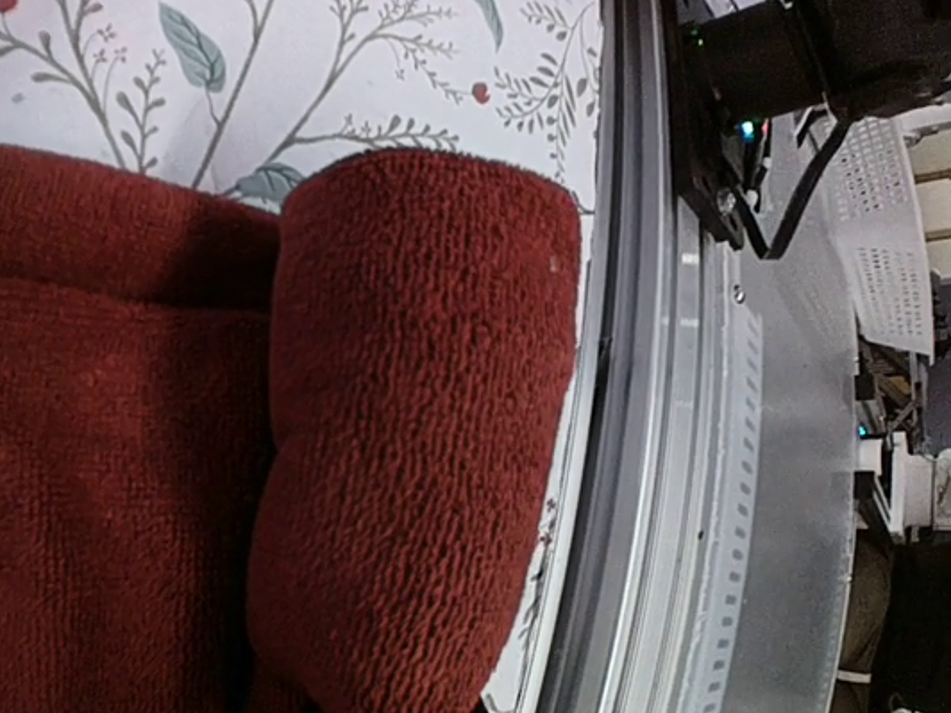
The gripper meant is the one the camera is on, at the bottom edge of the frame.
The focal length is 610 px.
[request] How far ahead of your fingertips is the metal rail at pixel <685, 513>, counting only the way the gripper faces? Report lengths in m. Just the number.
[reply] 0.119
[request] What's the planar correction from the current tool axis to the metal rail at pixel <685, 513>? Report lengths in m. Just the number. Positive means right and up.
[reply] +0.117, -0.051
